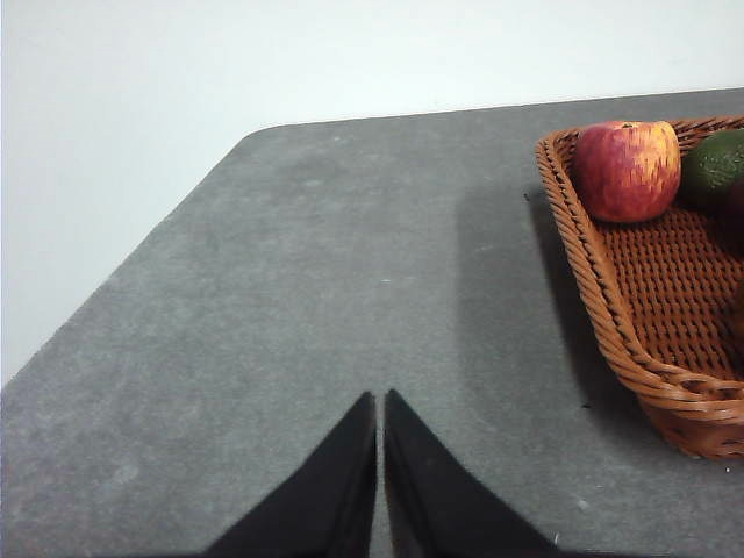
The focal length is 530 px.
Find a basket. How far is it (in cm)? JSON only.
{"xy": [657, 279], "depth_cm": 32.4}
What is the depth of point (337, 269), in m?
0.396
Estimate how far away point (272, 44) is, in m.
0.680
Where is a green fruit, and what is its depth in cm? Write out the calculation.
Position in the image: (712, 167)
Edges: (711, 135), (711, 210)
Apparent size = 210 - 135 = 75 px
Physical size ≈ 5.2 cm
Distance from the camera = focal length · physical size / apparent size = 530 · 5.2 / 75 = 36.7 cm
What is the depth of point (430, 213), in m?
0.457
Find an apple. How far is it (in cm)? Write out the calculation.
Position in the image: (626, 162)
Edges: (627, 121), (627, 222)
Apparent size = 222 - 121 = 101 px
Physical size ≈ 6.7 cm
Distance from the camera = focal length · physical size / apparent size = 530 · 6.7 / 101 = 35.2 cm
